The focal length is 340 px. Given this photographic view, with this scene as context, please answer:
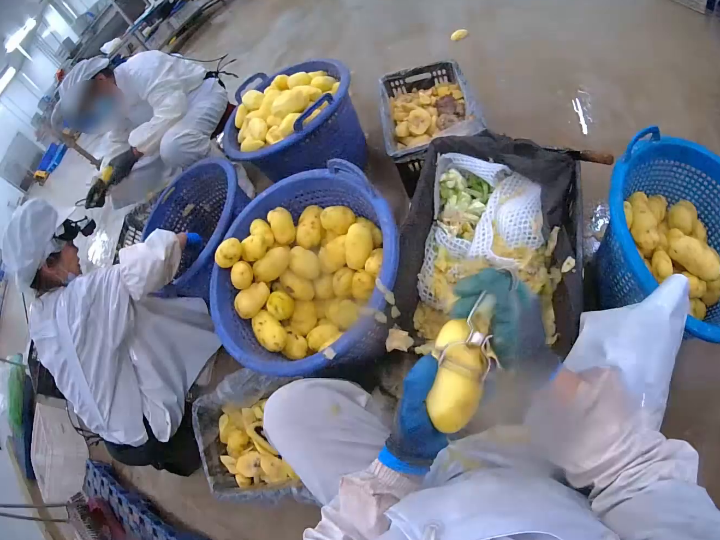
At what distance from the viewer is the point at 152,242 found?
2.251 ft

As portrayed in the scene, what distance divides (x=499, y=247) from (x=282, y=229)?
19.89 inches

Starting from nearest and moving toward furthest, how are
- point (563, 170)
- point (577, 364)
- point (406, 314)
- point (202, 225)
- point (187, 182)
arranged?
point (577, 364)
point (563, 170)
point (406, 314)
point (187, 182)
point (202, 225)

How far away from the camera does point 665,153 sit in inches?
18.76

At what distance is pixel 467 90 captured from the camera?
34.62 inches

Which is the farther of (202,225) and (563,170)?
(202,225)

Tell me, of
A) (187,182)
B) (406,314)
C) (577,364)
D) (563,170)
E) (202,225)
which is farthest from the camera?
(202,225)

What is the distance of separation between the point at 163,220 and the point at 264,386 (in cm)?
70.6

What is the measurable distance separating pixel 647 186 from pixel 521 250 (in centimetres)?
41.1

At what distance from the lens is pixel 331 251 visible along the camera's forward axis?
2.587 feet

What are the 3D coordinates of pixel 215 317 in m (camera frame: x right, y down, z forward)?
(-0.329, 0.101, 0.706)

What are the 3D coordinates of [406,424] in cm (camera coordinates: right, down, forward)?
(4.7, 16.7, 33.5)

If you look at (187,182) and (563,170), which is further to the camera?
(187,182)

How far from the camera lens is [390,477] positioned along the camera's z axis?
33.4cm

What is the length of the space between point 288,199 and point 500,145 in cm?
50.9

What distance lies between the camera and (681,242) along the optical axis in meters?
0.462

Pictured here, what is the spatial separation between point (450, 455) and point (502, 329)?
197 mm

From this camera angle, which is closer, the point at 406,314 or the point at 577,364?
the point at 577,364

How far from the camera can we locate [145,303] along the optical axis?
2.424ft

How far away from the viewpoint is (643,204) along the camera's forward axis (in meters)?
0.573

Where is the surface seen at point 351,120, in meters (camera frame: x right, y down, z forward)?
(-0.038, -0.469, 0.987)

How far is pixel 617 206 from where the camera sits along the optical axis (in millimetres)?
473

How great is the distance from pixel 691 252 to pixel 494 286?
0.567 meters
